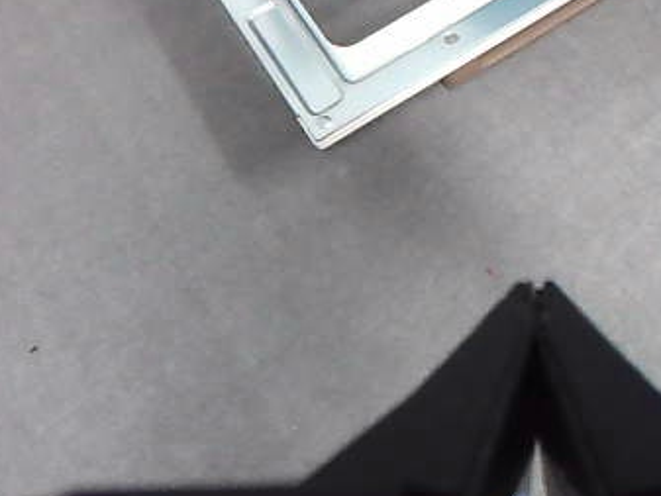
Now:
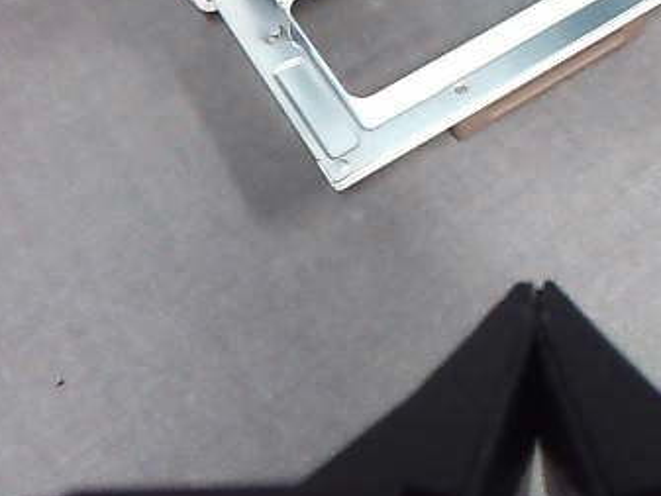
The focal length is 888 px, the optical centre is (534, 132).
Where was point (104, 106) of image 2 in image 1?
[68, 50]
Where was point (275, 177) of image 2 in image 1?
[254, 129]
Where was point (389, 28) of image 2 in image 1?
out of view
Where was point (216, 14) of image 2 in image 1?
out of view
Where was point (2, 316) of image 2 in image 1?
out of view
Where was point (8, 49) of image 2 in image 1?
out of view
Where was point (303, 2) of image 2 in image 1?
out of view
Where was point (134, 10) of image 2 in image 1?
out of view
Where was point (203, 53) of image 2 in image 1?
out of view
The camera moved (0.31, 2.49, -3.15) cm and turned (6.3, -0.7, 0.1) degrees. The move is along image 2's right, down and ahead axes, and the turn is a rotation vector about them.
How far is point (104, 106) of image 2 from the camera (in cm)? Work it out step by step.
In image 1: (68, 50)
Lens distortion: small
Without the rotation = (68, 50) rotated by (-6.3, 0.7, -0.1) degrees = (84, 149)
Disparity in y = 149 − 106 = 43 px
Pixels from centre = 149 − 132 = 17 px
Depth = (focal length × move down − pixels from centre × move ahead) / disparity = (888 × 2.49 − 17 × (-3.15)) / 43 = (2211.12 − (-53.55)) / 43 = 2264.67 / 43 = 52.7 cm
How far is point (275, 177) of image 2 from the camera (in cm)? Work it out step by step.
In image 1: (254, 129)
Lens distortion: small
Without the rotation = (254, 129) rotated by (-6.3, 0.7, -0.1) degrees = (264, 227)
Disparity in y = 227 − 177 = 50 px
Pixels from centre = 227 − 132 = 95 px
Depth = (focal length × move down − pixels from centre × move ahead) / disparity = (888 × 2.49 − 95 × (-3.15)) / 50 = (2211.12 − (-299.25)) / 50 = 2510.37 / 50 = 50.2 cm
